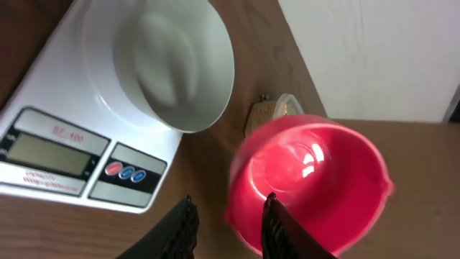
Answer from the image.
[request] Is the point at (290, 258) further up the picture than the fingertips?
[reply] no
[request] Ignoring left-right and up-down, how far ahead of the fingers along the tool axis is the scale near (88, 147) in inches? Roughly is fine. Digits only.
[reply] 4
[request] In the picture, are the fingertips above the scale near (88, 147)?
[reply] no
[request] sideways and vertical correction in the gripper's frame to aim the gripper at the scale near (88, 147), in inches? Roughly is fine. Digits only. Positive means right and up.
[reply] [-5, -1]
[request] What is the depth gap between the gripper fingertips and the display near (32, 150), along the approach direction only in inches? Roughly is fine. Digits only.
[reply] 3
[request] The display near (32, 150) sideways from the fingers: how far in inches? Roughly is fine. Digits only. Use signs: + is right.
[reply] -6
